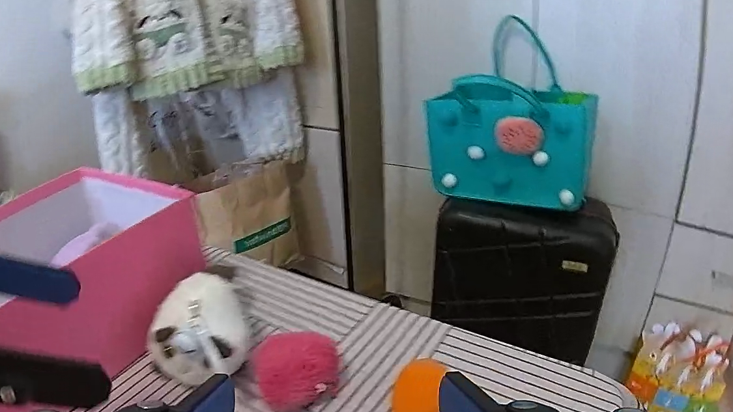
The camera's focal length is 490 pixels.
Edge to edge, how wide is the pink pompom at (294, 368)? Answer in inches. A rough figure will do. 2
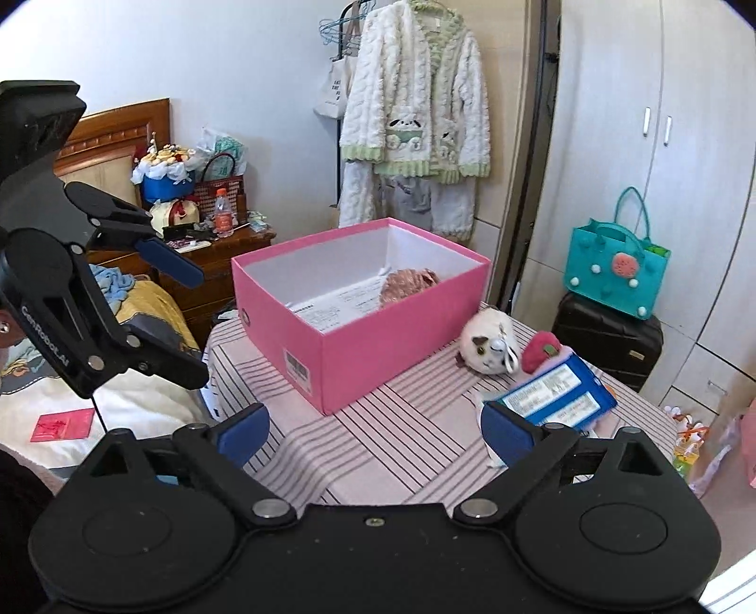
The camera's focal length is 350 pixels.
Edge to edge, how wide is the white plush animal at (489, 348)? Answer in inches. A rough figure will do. 3
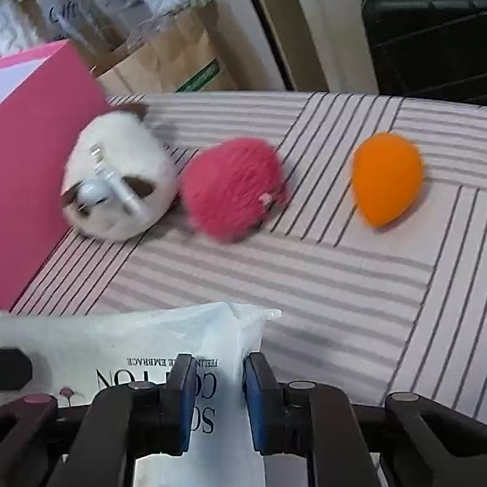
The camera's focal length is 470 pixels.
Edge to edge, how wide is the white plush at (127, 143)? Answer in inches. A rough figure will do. 3
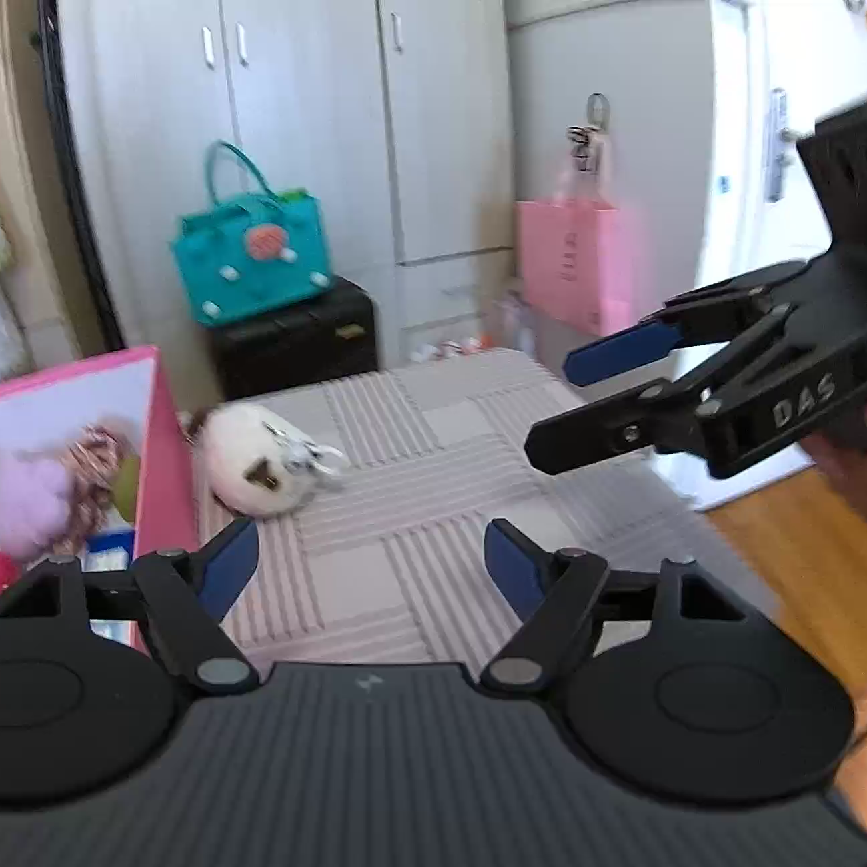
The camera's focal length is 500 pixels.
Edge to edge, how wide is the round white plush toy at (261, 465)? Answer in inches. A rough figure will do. 4
